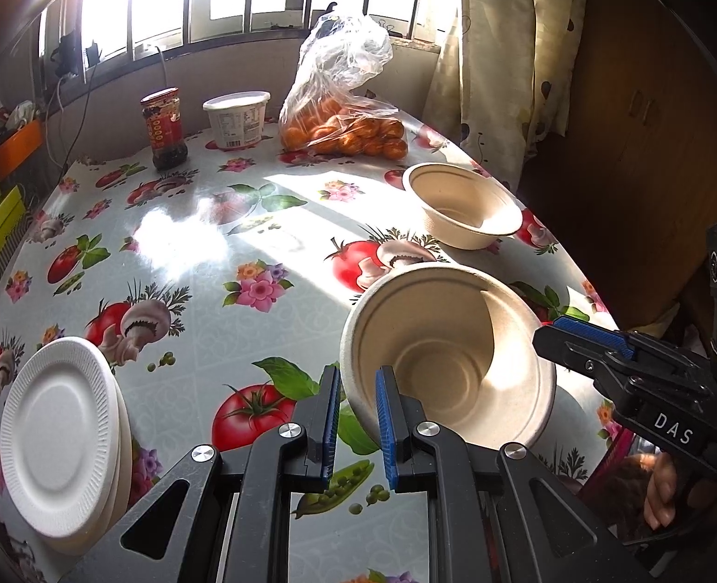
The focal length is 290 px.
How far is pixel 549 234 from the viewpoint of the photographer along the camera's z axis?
1.045 feet

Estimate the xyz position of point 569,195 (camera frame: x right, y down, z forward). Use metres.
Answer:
(0.729, -0.339, 0.748)

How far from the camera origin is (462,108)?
0.489 metres

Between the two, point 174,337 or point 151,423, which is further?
point 174,337

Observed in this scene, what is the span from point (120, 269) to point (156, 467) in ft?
0.684

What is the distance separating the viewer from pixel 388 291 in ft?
0.563

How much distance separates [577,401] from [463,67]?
622 mm

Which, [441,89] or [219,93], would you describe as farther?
[441,89]

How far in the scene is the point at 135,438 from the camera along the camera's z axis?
0.132 metres

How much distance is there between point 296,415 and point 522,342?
0.478ft

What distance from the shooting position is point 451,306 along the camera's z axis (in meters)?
0.186

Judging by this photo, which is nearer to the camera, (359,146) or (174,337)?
(174,337)

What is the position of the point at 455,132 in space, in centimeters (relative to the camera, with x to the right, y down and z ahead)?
(26.7, -44.3, 66.9)

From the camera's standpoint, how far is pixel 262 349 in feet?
0.632

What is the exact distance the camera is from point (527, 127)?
459 millimetres

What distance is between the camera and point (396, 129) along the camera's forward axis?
1.297 feet

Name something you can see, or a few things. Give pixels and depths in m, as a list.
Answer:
- flowered table (181, 288): 0.218 m
- white tub (237, 116): 0.366 m
- red-lidded jar (165, 130): 0.320 m
- beige paper bowl (450, 362): 0.183 m
- curtain (496, 84): 0.425 m

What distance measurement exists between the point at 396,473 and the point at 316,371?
0.419 ft
